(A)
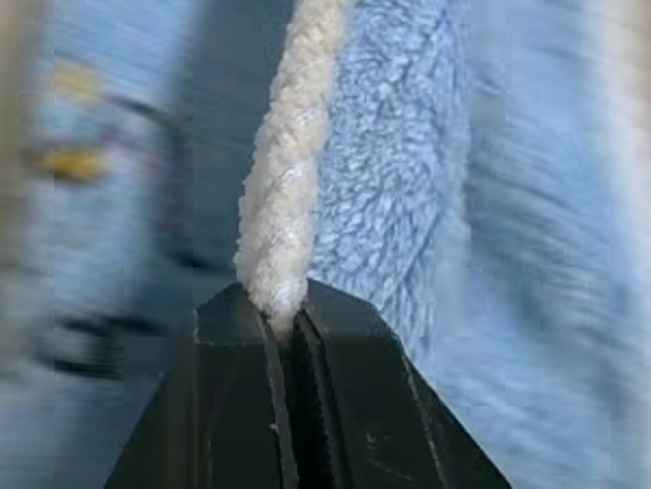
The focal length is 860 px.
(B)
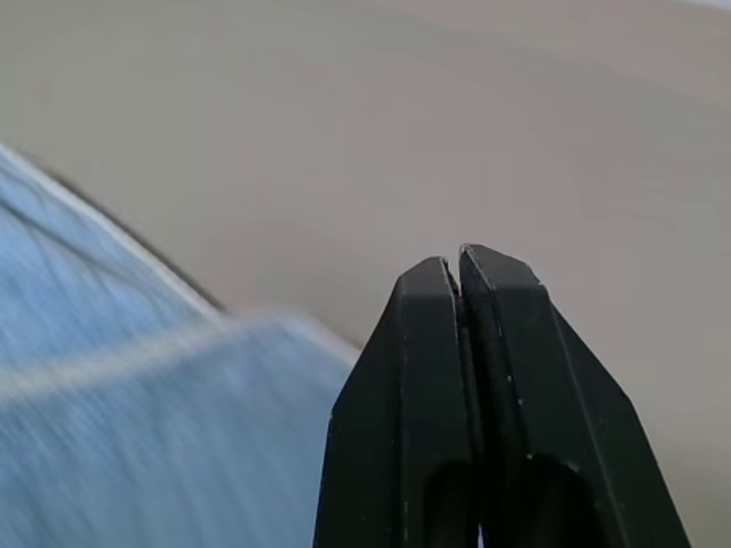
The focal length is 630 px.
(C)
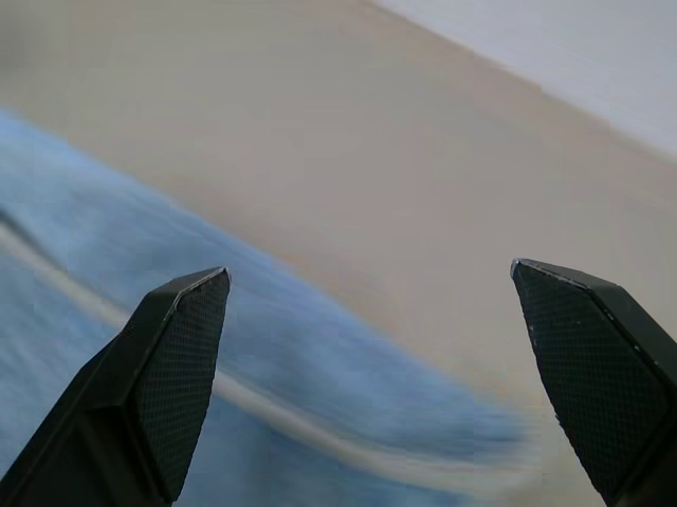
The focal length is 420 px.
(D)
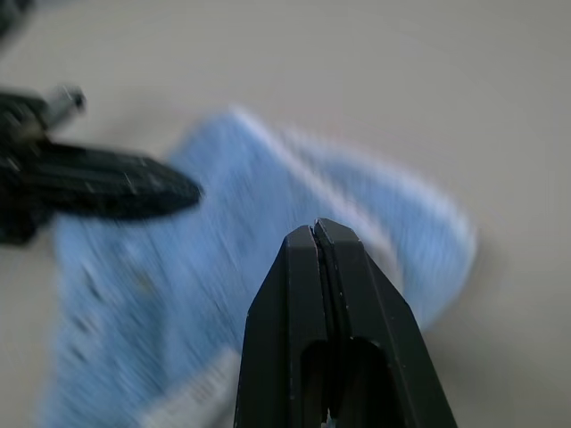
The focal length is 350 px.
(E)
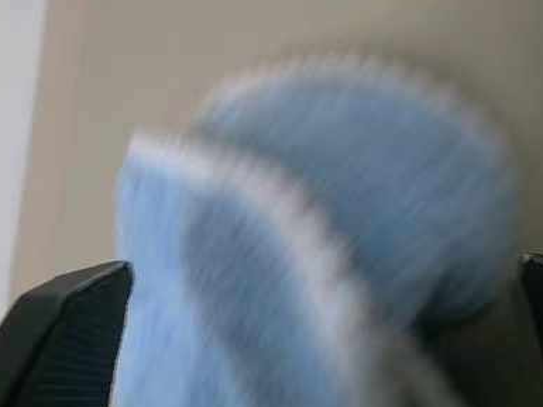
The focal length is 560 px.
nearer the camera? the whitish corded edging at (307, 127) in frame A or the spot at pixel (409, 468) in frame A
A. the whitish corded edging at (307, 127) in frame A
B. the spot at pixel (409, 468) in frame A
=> B
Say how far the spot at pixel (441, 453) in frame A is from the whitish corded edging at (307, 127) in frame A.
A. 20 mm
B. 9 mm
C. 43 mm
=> C
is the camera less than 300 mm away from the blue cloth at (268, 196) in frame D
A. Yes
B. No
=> A
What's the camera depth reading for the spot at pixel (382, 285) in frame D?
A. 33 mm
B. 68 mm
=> B
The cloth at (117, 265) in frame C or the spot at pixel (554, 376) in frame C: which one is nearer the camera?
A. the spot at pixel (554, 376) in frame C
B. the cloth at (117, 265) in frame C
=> A
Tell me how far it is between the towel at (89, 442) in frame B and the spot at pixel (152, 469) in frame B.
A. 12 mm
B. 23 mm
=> B
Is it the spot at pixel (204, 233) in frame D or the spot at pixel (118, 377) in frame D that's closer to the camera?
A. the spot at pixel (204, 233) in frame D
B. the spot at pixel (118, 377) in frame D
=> B
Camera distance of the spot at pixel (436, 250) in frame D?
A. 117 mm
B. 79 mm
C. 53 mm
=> A
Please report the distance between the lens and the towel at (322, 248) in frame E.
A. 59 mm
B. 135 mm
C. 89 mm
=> C
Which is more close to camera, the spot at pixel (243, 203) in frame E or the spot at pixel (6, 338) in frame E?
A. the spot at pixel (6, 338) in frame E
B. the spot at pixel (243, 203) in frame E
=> A
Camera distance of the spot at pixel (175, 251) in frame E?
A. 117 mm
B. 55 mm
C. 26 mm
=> A
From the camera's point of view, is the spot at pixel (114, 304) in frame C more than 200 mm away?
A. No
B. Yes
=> A
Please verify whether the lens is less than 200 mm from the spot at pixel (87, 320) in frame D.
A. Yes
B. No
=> A
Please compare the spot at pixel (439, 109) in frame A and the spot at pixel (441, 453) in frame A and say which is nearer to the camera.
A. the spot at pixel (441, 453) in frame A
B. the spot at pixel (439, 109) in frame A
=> A
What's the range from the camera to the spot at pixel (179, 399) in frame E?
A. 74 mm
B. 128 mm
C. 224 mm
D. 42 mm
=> B
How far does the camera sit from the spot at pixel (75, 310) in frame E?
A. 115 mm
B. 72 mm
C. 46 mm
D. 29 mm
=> B
